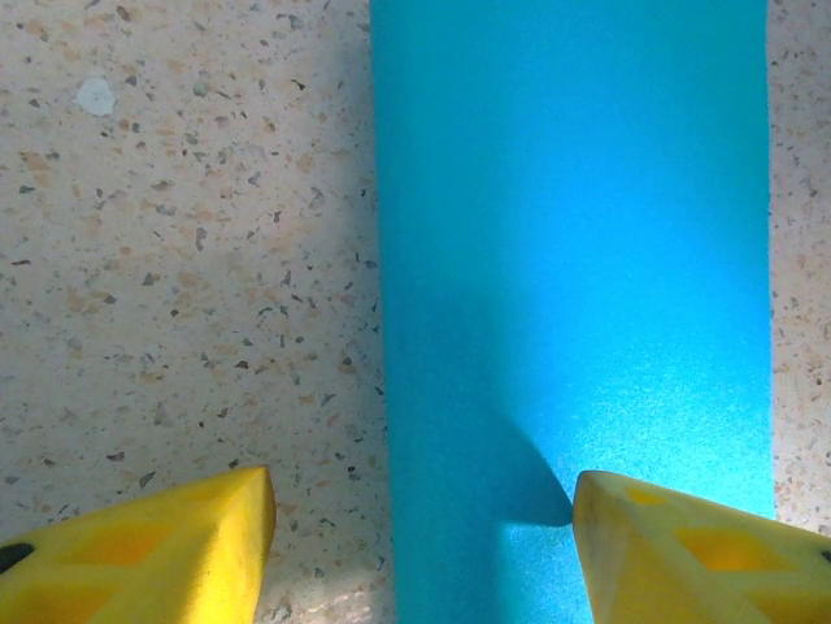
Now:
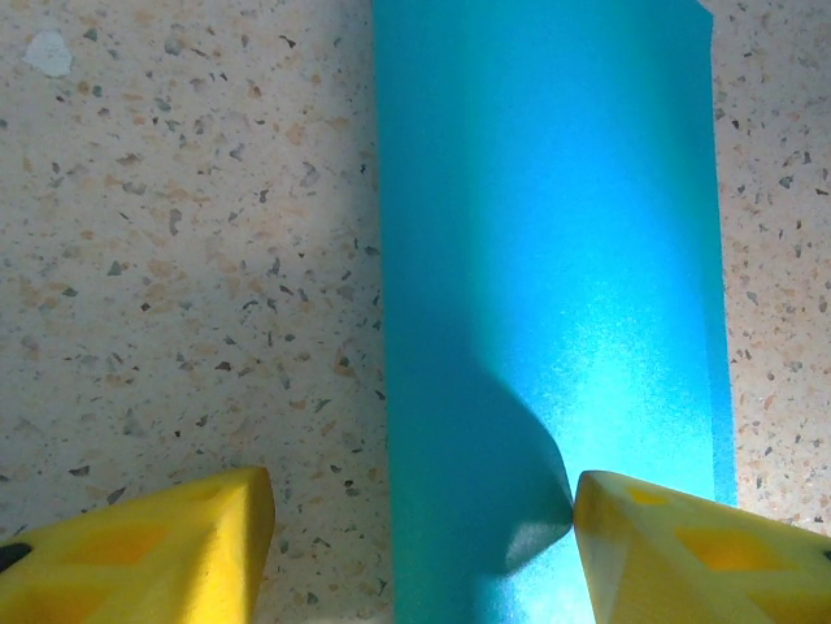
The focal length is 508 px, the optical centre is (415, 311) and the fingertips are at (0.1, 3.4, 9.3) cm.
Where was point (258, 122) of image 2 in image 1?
[273, 153]
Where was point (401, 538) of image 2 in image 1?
[399, 525]
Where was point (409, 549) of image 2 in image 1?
[407, 536]
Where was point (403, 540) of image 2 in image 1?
[401, 526]
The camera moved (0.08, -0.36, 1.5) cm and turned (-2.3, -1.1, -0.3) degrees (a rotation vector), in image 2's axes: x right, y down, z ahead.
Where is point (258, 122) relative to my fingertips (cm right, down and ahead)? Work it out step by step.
Match in image 1: (273, 153)
Lens distortion: small
Corrected for the turn = (273, 153) rotated by (2.3, 1.1, 0.3) degrees = (283, 131)
Parallax in x = 283 - 258 = 25 px
Pixels from centre = 283 - 415 = -132 px
Depth = (focal length × move right - pixels from centre × move ahead) / parallax = (508 × 0.08 - (-132) × 1.5) / 25 = (40.64 - (-198)) / 25 = 238.64 / 25 = 9.5 cm
Right of the camera = (x - centre x) × depth / focal length = (258 - 415) × 9.5 / 508 = -2.9 cm
Down from the camera = (y - centre y) × depth / focal length = (122 - 311) × 9.5 / 508 = -3.5 cm
Offset = (right, down, depth) - fingertips = (-2.9, -3.5, 9.5) - (0.1, 3.4, 9.3) = (-3.0, -6.9, 0.2) cm
If I closed now, would that point be between the fingertips? no
